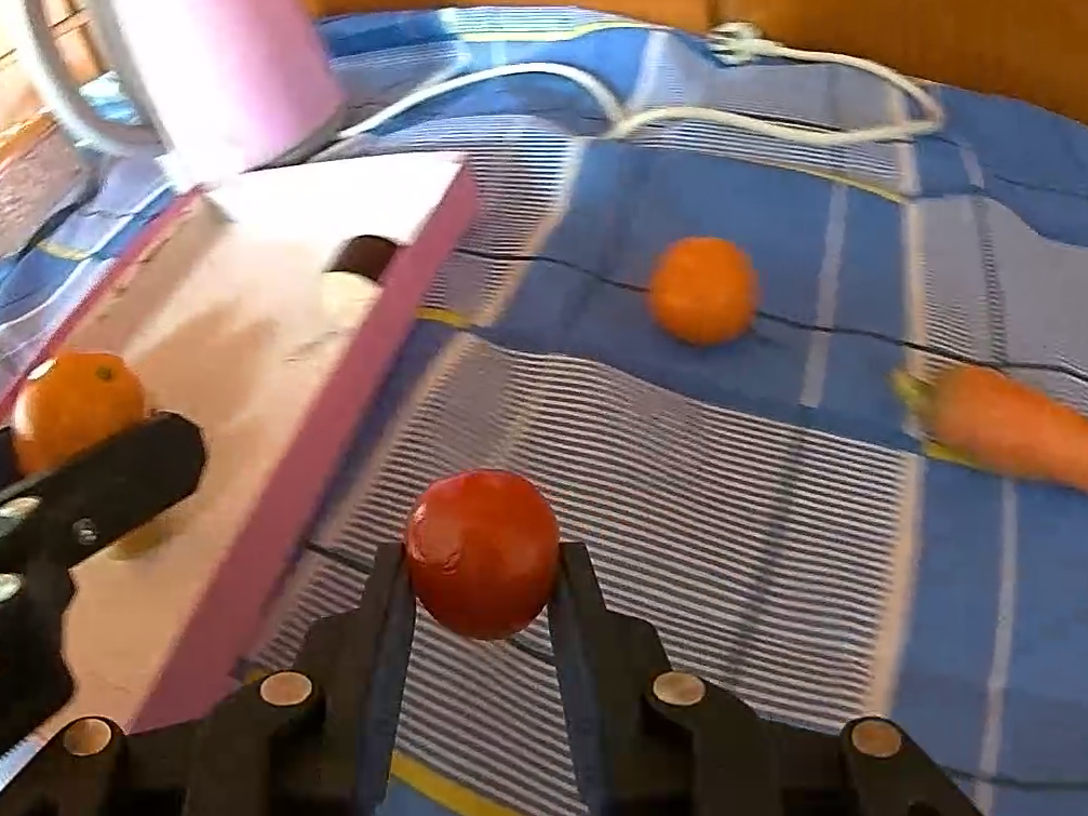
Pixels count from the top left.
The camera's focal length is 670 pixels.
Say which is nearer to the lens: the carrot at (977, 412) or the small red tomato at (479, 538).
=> The small red tomato is closest.
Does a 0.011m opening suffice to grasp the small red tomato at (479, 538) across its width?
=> no
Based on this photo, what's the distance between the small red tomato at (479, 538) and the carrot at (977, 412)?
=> Close to 168mm.
